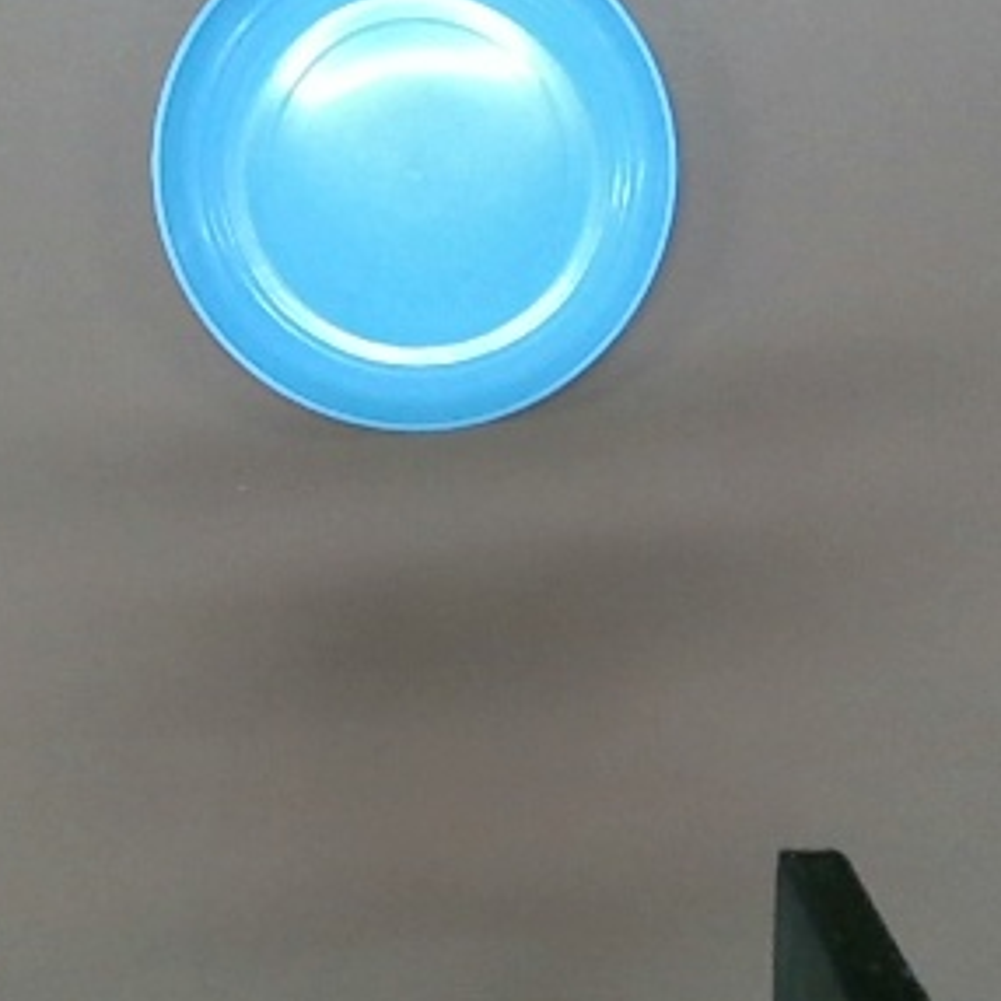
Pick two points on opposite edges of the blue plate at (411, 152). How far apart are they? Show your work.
Real size ≈ 19.7 cm
Edge pixels: (155, 166), (673, 166)
Size in the image = 673 - 155 = 518 px
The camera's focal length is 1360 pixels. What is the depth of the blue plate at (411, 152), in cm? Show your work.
Depth = focal length · real size / size in the image = 1360 · 19.7 / 518 = 51.7 cm
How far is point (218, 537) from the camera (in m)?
0.560
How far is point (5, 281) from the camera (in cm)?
54.3
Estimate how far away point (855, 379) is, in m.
0.545
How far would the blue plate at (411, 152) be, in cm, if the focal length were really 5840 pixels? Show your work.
Depth = focal length · real size / size in the image = 5840 · 19.7 / 518 = 222.1 cm
